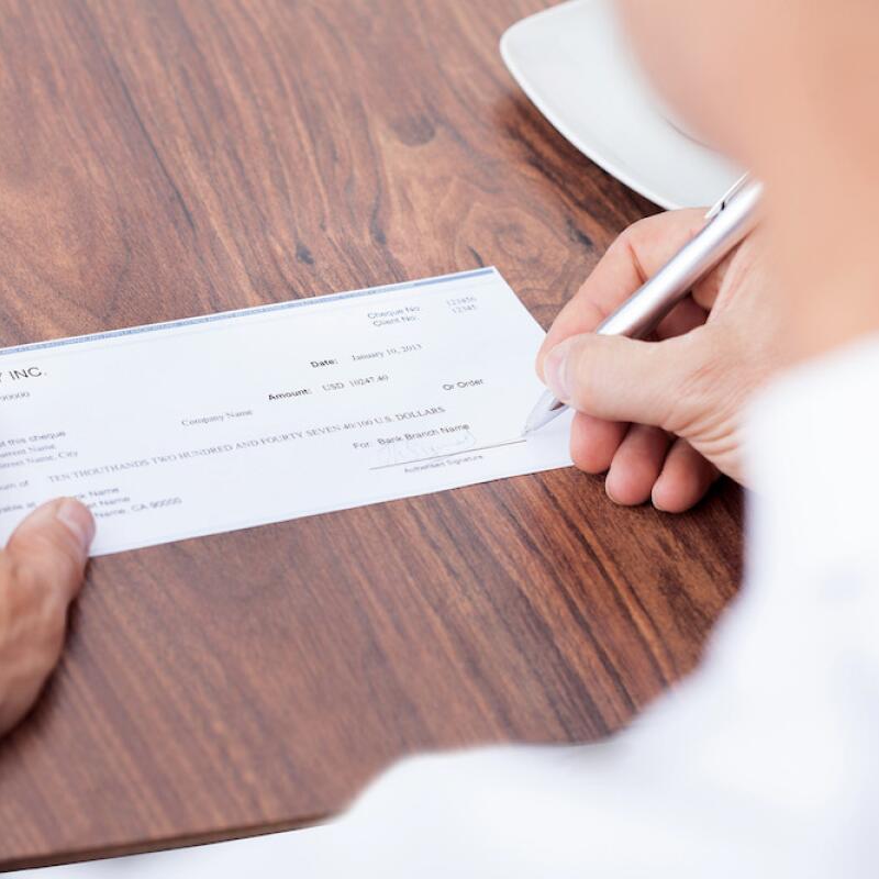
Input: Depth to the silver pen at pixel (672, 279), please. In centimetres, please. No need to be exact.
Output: 66 cm.
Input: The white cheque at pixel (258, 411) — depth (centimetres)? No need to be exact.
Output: 64 cm.
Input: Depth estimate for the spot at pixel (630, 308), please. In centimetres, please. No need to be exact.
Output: 66 cm.
